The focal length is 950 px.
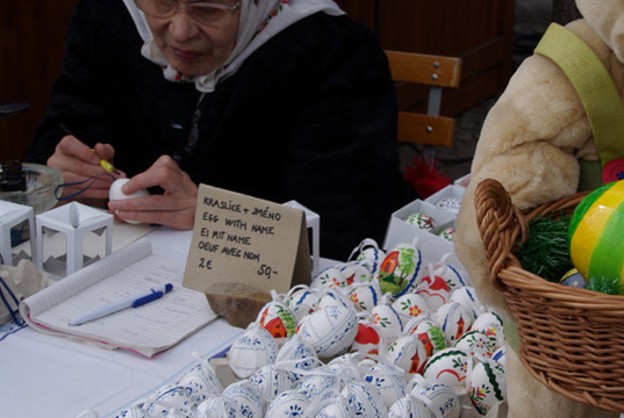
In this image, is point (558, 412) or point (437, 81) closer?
point (558, 412)

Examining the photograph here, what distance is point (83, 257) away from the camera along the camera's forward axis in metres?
1.79

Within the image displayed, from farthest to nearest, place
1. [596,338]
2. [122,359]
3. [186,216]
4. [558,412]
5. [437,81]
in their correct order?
[437,81] → [186,216] → [122,359] → [558,412] → [596,338]

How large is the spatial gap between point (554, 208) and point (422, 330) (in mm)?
397

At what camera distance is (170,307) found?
169cm

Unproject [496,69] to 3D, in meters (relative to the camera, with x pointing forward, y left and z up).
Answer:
(5.67, -1.11, 0.84)

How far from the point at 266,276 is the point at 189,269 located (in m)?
0.16

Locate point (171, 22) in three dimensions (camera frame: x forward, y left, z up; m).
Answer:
(2.18, 0.32, 0.42)

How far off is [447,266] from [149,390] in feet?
1.91

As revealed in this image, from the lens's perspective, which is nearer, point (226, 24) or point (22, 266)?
point (22, 266)

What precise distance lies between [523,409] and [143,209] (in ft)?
3.40

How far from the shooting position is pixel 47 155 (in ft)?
8.01

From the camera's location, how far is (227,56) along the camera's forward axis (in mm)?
2326

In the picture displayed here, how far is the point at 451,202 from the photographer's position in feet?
7.00

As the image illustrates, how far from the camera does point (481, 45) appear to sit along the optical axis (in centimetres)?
545

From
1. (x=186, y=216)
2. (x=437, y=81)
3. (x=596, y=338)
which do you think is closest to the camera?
(x=596, y=338)

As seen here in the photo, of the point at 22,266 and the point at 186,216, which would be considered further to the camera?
the point at 186,216

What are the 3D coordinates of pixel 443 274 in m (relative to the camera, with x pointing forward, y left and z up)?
(1.69, -0.23, -0.12)

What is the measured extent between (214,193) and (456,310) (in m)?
0.48

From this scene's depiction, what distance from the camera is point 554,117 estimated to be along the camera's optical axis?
115 centimetres

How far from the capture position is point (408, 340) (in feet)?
4.71

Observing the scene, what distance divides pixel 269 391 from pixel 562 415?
42 cm

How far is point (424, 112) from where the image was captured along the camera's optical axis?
514cm
